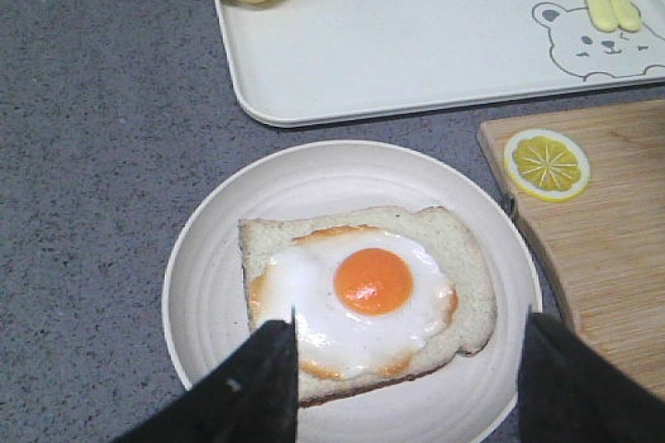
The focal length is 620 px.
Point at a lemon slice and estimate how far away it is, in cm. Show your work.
Pixel: (545, 162)
Opposite edges: (505, 146), (587, 182)
Span in the image = sqrt((587 - 505)**2 + (182 - 146)**2) = 90 px
Physical span ~ 5.8 cm
Distance from the camera = focal length * physical span / span in the image = 620 * 5.8 / 90 = 40.0 cm
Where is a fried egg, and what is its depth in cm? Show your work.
Pixel: (367, 293)
Opposite edges: (293, 241), (412, 355)
Span in the image = sqrt((412 - 293)**2 + (355 - 241)**2) = 165 px
Physical span ~ 8.8 cm
Distance from the camera = focal length * physical span / span in the image = 620 * 8.8 / 165 = 33.1 cm
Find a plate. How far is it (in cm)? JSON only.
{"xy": [403, 429], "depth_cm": 31.0}
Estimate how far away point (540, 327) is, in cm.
10.8
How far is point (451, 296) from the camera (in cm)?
33.6
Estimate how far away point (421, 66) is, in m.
0.47
